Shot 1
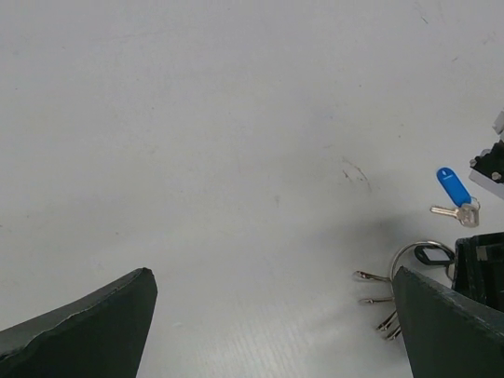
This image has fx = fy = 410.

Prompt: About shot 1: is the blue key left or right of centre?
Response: Right.

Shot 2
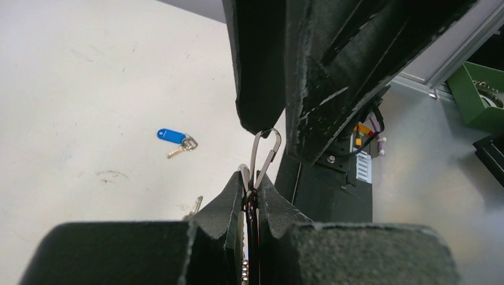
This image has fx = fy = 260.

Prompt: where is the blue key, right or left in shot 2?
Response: Left.

